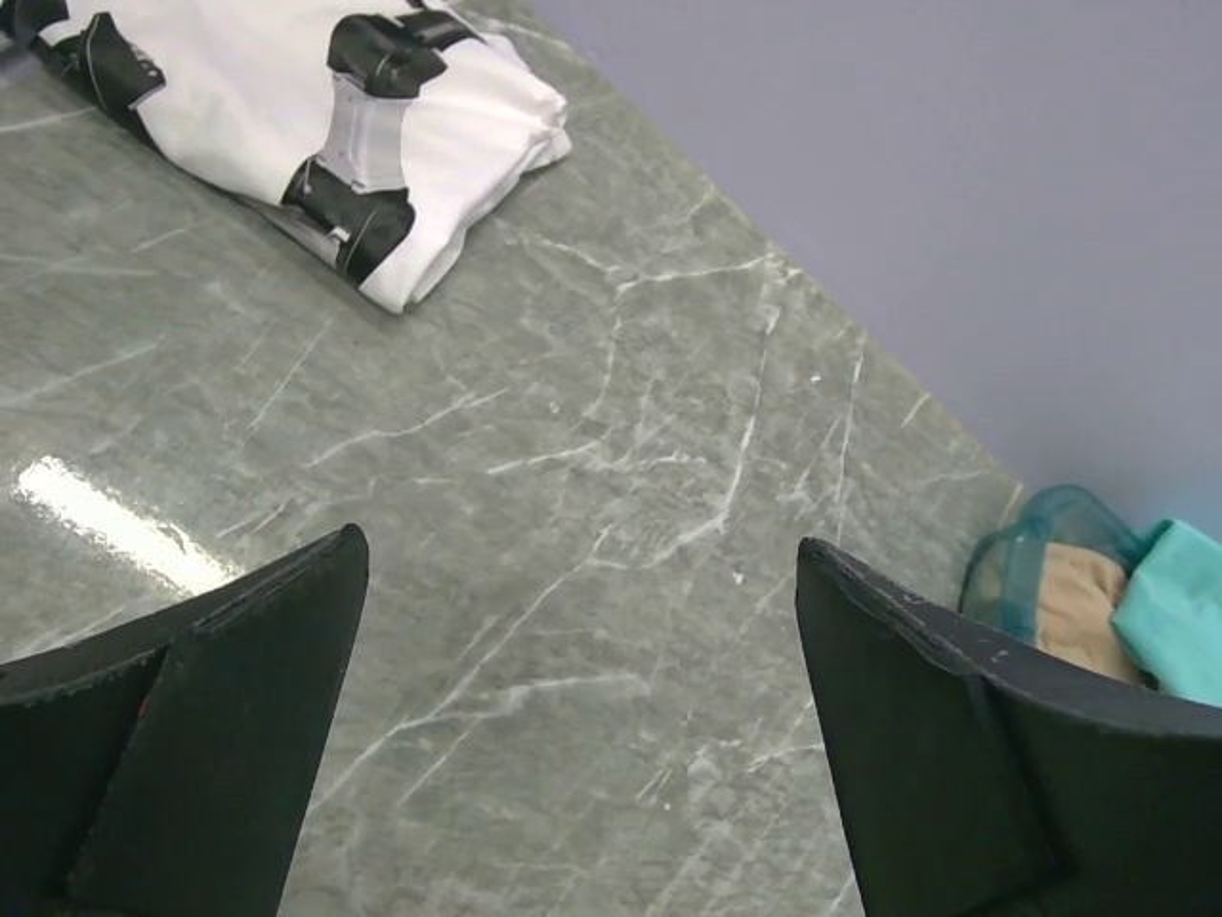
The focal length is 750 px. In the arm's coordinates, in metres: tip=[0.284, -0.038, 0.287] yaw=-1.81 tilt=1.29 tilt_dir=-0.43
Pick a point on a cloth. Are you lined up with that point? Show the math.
Cloth: at (375, 123)
Where the gripper would land if lowered vertically: (294, 655)
Error right in the image ≈ -0.008 m, ignoring height (the point only appears right of the landing spot because of the viewpoint)
Error up in the image ≈ 0.295 m
Image right, in the arm's axes = (cos(yaw), sin(yaw)) = (cos(-1.81), sin(-1.81)) = (-0.237, -0.972)
Image up, in the arm's axes = (-sin(yaw), cos(yaw)) = (0.972, -0.237)
Move = error right × image right + error up × image up = -0.008 × (-0.237, -0.972) + 0.295 × (0.972, -0.237) = (0.289, -0.062) m
Target = tip + move = (0.284, -0.038) + (0.289, -0.062) = (0.573, -0.100) m
Length of the move = √(0.289² + (-0.062)²) = 0.296 m
Lined up (within 0.02 m)? 0.296 ≥ 0.02, so no
